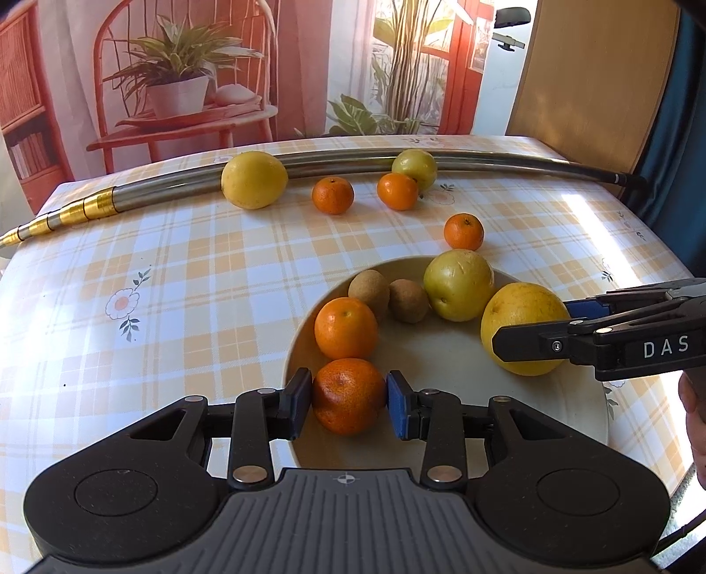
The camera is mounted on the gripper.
estimated 3D distance, point 366,238 to point 418,65	24 in.
estimated 3D distance, point 445,261 to point 591,246	10 in.
estimated 3D distance, point 458,60 to point 585,424	31 in.
